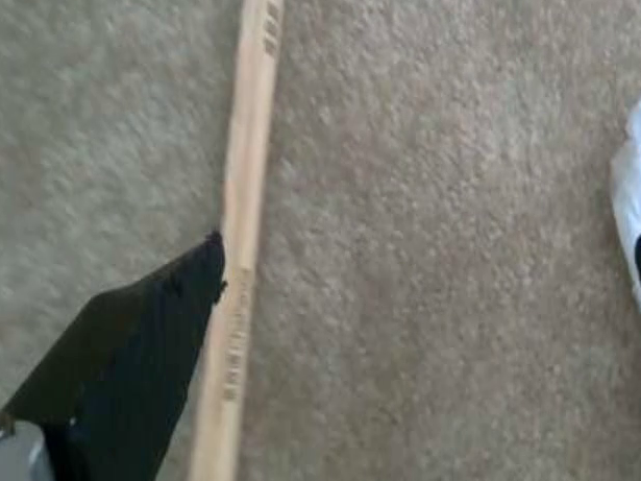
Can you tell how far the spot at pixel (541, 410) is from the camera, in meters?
0.189 meters
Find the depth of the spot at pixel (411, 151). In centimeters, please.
22.1 centimeters
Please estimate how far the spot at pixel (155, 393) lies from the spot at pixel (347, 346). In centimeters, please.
11.4 centimeters
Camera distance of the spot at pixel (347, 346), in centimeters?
20.1 centimeters
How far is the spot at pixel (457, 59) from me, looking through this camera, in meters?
0.233 meters
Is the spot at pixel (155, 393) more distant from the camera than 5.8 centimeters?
Yes
